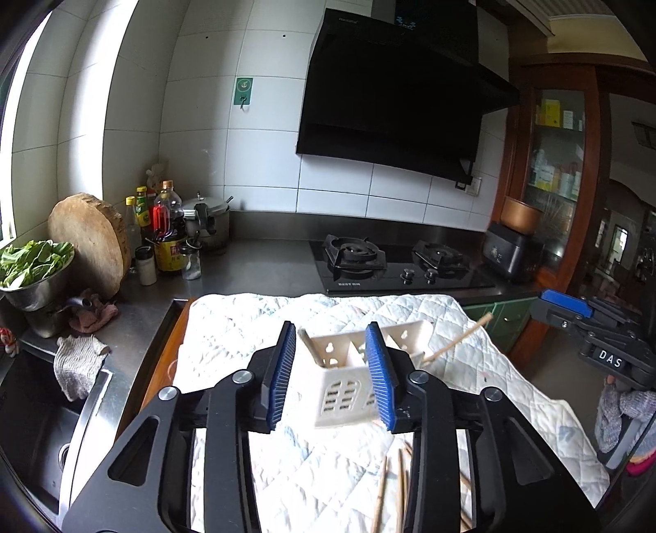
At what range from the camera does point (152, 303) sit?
539 mm

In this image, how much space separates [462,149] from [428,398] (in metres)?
1.28

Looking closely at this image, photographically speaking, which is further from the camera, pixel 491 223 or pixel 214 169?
pixel 491 223

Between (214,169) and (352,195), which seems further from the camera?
(352,195)

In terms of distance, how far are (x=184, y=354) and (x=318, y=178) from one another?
876 millimetres

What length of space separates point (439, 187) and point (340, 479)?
4.172 ft

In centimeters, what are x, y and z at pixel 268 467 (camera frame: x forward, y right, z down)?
(24.3, -8.1, 26.2)

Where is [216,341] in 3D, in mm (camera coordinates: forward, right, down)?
(447, -225, 151)

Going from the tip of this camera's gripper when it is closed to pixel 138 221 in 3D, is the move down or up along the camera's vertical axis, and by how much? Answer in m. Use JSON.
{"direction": "up", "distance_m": 0.174}

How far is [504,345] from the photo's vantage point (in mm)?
1033

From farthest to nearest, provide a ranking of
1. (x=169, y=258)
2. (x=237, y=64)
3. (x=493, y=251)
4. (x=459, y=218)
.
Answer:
1. (x=459, y=218)
2. (x=493, y=251)
3. (x=237, y=64)
4. (x=169, y=258)

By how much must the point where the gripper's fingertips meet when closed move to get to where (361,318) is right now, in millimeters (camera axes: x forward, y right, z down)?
(458, 73, 92)

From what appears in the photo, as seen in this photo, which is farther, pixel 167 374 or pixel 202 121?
pixel 202 121

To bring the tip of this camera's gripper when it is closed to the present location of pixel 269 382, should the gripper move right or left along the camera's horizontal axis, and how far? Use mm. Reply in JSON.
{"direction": "left", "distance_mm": 20}

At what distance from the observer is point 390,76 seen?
80.8cm

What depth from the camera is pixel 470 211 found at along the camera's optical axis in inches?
49.96

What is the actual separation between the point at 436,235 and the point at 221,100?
122.4 cm

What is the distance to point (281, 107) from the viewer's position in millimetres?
881

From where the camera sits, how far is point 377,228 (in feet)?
3.86

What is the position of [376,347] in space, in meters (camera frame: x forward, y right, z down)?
(0.100, 0.019, 0.034)

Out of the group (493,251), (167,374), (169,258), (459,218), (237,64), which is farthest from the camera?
(459,218)

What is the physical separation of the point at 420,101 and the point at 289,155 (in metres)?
0.62

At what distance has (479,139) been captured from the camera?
1003 mm

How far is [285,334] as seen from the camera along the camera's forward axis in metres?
0.11

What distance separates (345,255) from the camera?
2.966 ft

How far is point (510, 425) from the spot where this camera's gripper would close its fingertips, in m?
0.10

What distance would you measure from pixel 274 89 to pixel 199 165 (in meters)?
0.45
